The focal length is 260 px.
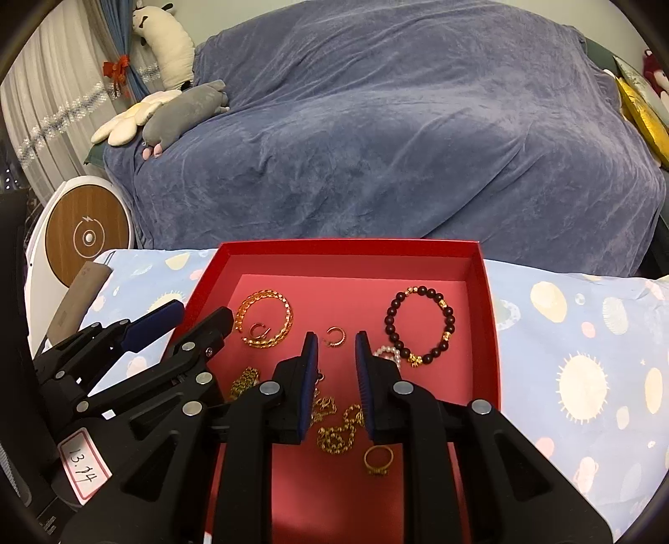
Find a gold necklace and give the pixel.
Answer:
(338, 431)

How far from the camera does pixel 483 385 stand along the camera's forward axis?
134 millimetres

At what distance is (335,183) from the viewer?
63.2 cm

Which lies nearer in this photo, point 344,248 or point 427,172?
point 344,248

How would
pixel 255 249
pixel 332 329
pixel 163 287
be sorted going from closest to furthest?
pixel 332 329, pixel 255 249, pixel 163 287

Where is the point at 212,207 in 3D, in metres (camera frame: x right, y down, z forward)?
(-0.417, -0.219, 0.787)

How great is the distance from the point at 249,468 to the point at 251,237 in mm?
852

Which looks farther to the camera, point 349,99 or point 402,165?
point 349,99

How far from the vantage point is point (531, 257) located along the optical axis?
0.55 metres

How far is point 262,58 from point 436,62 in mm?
774

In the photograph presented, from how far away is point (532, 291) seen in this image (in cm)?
19.3

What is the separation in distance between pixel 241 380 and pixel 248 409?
0.471 ft

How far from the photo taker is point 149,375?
80mm

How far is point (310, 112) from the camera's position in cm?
63.3

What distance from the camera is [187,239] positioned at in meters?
0.91

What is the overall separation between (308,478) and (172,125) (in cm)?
115.0

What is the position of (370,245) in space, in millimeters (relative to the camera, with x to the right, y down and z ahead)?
(29, -21, 206)

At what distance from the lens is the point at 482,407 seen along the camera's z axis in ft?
0.20
